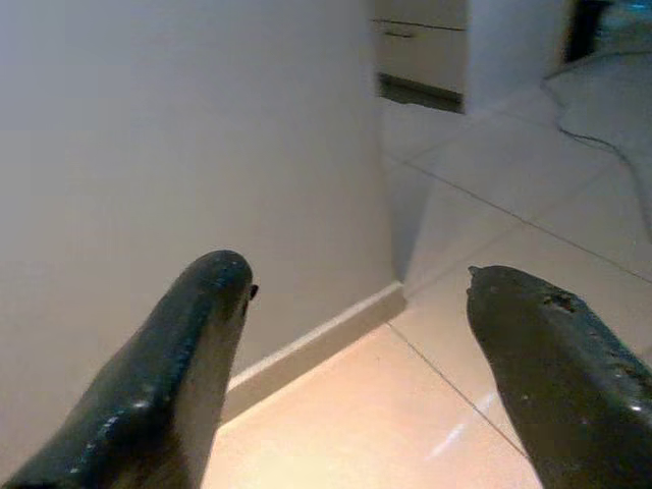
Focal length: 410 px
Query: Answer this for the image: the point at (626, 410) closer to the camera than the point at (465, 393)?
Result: yes
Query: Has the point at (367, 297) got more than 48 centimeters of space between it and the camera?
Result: yes
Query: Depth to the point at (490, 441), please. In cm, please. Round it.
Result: 73
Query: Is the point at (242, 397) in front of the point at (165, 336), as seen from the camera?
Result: no
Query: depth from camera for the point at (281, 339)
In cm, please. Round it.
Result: 84
